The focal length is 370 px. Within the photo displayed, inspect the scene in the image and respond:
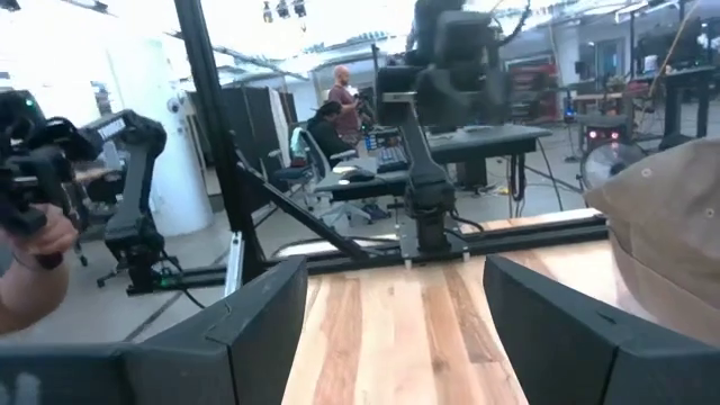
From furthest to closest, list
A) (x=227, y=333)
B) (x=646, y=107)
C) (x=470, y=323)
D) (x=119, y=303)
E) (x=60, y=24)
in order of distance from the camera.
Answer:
(x=646, y=107), (x=60, y=24), (x=119, y=303), (x=470, y=323), (x=227, y=333)

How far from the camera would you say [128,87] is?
3688 millimetres

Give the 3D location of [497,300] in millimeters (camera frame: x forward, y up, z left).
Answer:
(97, -25, -36)

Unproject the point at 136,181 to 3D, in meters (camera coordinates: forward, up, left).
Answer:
(0.758, 0.049, 0.471)

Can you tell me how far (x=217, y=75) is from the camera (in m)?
0.650

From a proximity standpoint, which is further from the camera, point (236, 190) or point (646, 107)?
point (646, 107)

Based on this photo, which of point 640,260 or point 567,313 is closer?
point 567,313

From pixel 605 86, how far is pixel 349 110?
327.2cm

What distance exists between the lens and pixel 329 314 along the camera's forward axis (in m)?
0.569

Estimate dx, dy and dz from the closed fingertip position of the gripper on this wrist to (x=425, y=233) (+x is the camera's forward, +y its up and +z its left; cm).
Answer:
(58.1, -3.5, -11.1)

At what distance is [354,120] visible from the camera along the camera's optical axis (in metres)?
3.469

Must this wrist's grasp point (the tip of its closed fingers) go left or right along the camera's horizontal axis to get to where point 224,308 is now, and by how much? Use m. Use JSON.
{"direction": "left", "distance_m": 0.037}

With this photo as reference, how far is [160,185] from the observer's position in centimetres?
413.8

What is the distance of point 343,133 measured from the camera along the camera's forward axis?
3460 millimetres

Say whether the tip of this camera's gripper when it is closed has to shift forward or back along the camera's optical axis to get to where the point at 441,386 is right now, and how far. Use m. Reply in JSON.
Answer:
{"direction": "forward", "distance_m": 0.280}

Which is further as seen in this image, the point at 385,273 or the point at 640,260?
the point at 385,273

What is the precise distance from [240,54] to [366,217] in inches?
111.16

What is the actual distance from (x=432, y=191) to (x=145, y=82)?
4.148 meters

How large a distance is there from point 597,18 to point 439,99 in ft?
17.277

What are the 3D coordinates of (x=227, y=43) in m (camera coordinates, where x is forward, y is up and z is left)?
(4.622, 2.066, 1.705)

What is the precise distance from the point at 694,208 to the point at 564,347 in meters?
0.389

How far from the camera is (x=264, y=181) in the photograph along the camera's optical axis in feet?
2.274

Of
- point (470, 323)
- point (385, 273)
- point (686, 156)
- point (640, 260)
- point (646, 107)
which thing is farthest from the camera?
point (646, 107)

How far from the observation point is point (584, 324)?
65mm

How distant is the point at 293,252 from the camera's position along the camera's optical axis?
832mm

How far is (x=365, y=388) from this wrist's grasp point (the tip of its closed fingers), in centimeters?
35.0

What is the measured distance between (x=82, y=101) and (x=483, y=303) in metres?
4.605
